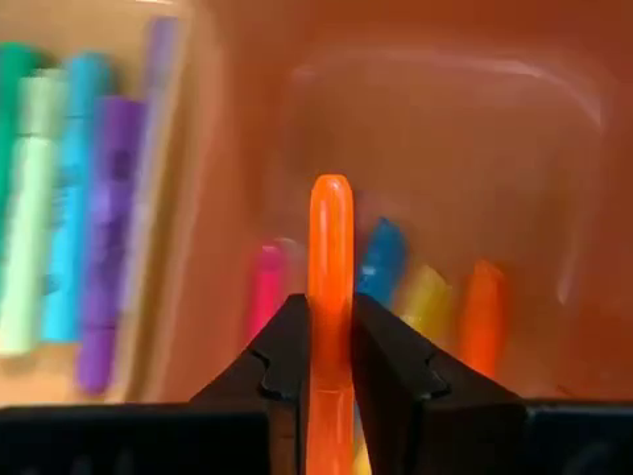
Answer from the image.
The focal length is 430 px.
Input: Could you figure out which of the surface at x=567, y=366 and the surface at x=377, y=333 is farther away?
[A] the surface at x=377, y=333
[B] the surface at x=567, y=366
Output: B
Input: When you look at this picture and think about how far things are from the camera, which would you say is nearer, the surface at x=339, y=391 or the surface at x=46, y=100?
[A] the surface at x=339, y=391
[B] the surface at x=46, y=100
Output: A
Input: I need to know: is the surface at x=272, y=292 over 10 cm from the camera?
[A] No
[B] Yes
Output: B
Input: Nearer to camera: the surface at x=566, y=367, or the surface at x=367, y=397?
[A] the surface at x=367, y=397
[B] the surface at x=566, y=367
Output: A
Input: What is the Euclidean distance between the surface at x=339, y=391 and the surface at x=272, y=292?
[A] 16.6 cm
[B] 8.3 cm
Output: B
